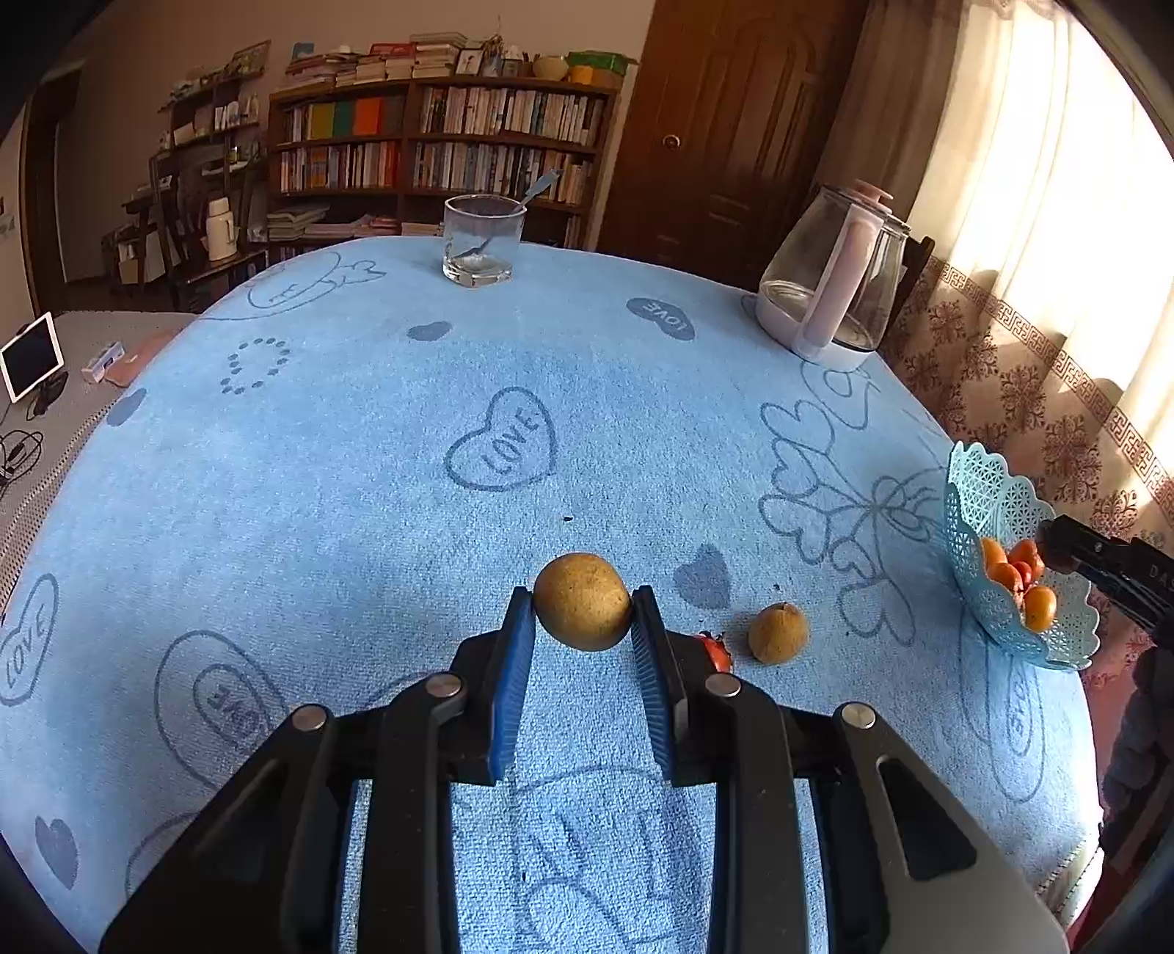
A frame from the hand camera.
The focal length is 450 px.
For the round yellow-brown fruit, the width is 1 in.
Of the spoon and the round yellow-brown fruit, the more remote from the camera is the spoon.
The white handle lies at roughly 13 in from the camera.
